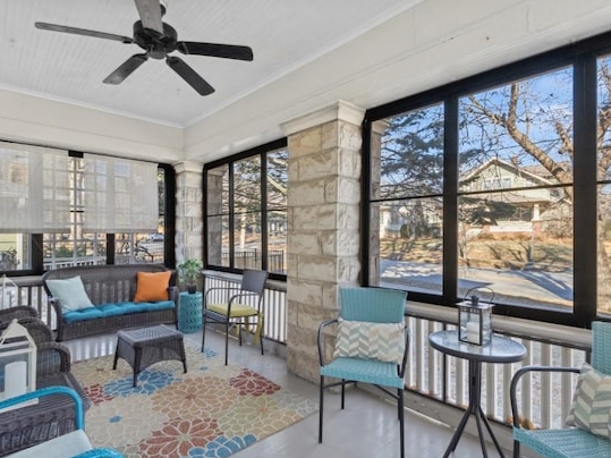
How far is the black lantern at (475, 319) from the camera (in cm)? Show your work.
Endpoints: (478, 286), (474, 344)
Actual size ≈ 34.6 cm
Size in pixels = √((478 − 474)² + (344 − 286)²) = 58 px
Focal length ≈ 350 px
Distance from the camera = focal length × actual size / size in pixels = 350 × 34.6 / 58 = 208.8 cm
